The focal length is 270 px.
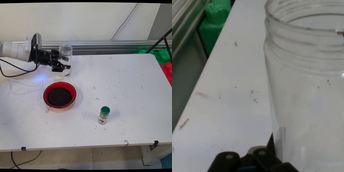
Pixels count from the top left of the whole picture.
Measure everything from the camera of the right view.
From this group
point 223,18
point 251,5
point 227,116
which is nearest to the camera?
point 227,116

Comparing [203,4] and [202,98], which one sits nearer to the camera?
[202,98]

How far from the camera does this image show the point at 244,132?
0.325 metres

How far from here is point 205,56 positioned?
93.6 cm

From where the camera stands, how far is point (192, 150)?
1.044ft

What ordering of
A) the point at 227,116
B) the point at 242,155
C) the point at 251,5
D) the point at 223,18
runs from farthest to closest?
the point at 223,18 → the point at 251,5 → the point at 227,116 → the point at 242,155

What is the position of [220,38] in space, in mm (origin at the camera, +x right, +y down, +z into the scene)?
(-68, -87, 500)

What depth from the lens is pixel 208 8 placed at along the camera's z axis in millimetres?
734

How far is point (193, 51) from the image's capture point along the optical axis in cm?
85.6

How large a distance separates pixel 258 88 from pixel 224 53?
0.381 feet

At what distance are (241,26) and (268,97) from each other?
210 mm

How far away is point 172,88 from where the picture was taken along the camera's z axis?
73.1cm

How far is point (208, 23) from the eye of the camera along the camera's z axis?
744mm

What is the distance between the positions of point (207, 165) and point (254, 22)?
12.35 inches

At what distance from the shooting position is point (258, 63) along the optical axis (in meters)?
0.423

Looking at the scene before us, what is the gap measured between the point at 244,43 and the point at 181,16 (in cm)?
24.0

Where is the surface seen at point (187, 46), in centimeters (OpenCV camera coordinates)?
(-21.2, -11.9, 81.8)

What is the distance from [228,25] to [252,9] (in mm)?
70

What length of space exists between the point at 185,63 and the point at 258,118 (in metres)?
0.527

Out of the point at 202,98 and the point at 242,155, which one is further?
the point at 202,98

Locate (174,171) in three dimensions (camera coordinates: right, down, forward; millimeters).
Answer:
(-93, 96, 300)

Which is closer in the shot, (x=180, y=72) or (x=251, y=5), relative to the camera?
(x=251, y=5)

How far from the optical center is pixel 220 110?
361 mm
